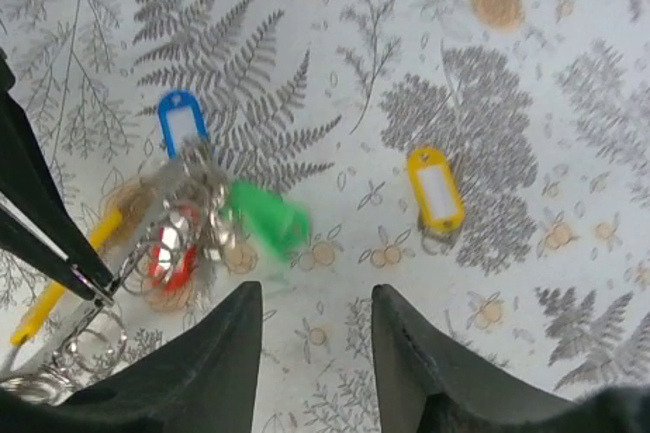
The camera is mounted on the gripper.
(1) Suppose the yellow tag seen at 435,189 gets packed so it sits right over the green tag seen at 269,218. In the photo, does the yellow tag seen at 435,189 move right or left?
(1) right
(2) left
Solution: 2
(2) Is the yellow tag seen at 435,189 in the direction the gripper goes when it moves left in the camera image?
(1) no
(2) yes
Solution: 1
